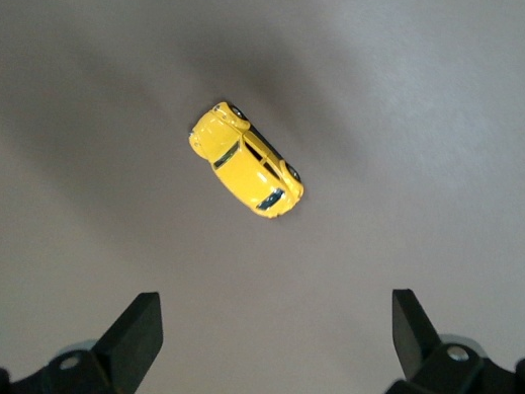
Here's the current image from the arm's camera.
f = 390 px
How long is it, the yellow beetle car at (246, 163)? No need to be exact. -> 10 centimeters
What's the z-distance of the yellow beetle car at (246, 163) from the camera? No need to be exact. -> 29 centimeters
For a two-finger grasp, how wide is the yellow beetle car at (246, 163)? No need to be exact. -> 5 centimeters
